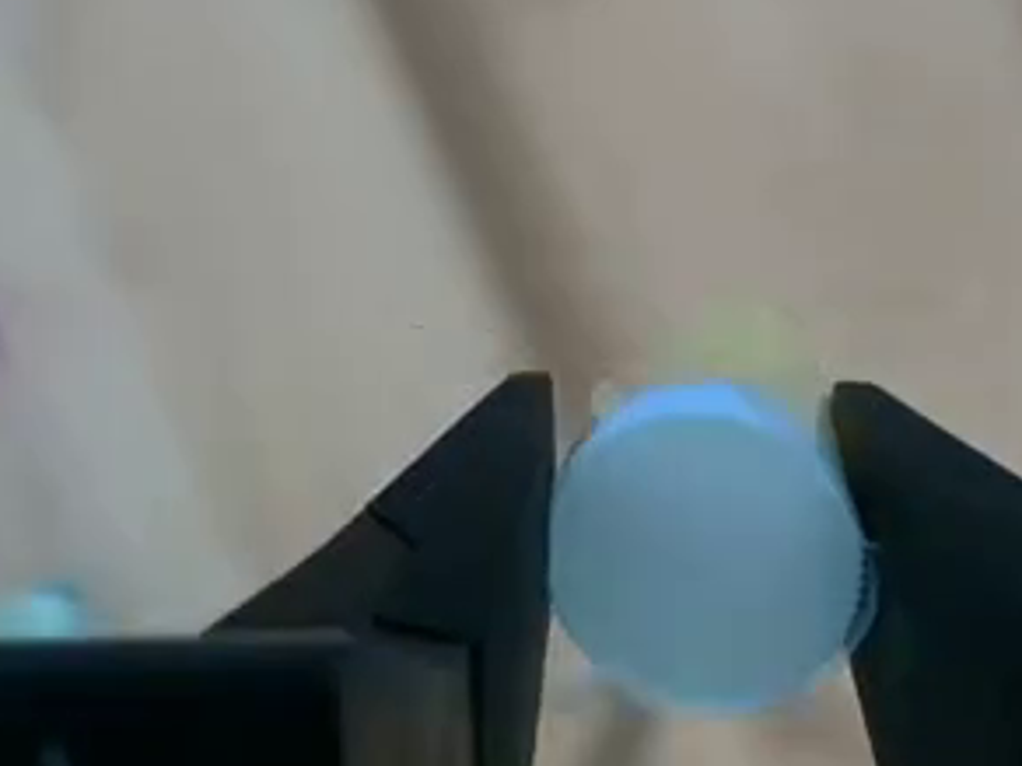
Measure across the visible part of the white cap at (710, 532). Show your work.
True size: about 2.6 cm
Edges: (710, 383), (710, 708)
Apparent size = 708 - 383 = 325 px
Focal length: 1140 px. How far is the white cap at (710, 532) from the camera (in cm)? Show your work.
Distance = focal length * true size / apparent size = 1140 * 2.6 / 325 = 9.1 cm
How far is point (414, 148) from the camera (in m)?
0.287
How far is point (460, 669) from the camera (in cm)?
5.7
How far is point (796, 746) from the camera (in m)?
0.330
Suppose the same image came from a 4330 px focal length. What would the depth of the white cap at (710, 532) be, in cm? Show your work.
Distance = focal length * true size / apparent size = 4330 * 2.6 / 325 = 34.6 cm
